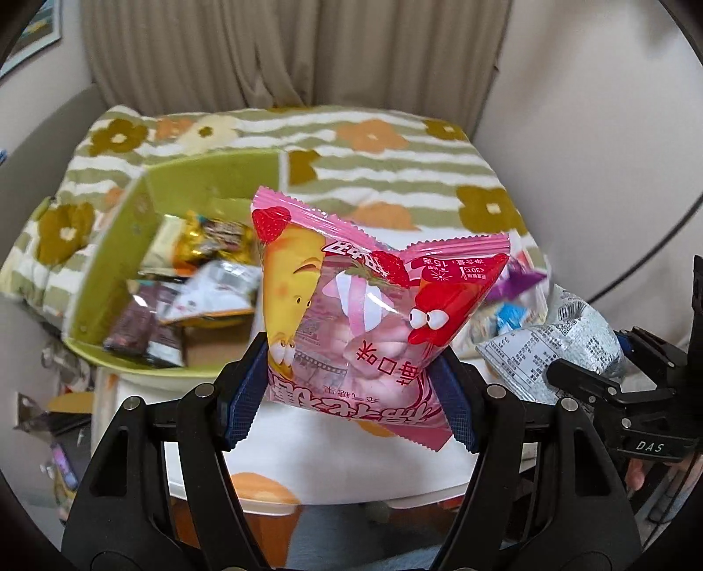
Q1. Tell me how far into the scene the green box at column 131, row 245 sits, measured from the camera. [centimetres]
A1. 28.8

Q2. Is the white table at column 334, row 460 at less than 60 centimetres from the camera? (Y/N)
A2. Y

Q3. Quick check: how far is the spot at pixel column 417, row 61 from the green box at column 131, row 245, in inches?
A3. 49.6

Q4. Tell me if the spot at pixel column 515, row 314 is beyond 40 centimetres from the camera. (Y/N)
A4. N

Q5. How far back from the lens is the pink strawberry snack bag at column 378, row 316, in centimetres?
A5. 8.8

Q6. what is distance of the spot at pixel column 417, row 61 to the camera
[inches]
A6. 36.1

